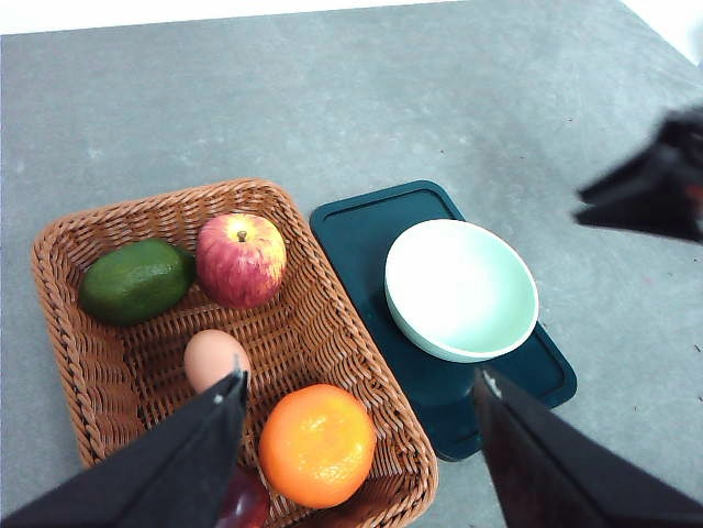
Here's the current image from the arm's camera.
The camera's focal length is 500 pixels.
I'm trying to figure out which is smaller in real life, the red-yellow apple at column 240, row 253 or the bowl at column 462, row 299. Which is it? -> the red-yellow apple
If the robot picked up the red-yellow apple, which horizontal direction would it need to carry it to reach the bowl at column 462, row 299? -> right
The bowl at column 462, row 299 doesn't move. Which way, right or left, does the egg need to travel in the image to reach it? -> right
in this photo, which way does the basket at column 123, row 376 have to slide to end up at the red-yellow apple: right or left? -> right
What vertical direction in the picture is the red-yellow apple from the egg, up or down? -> up
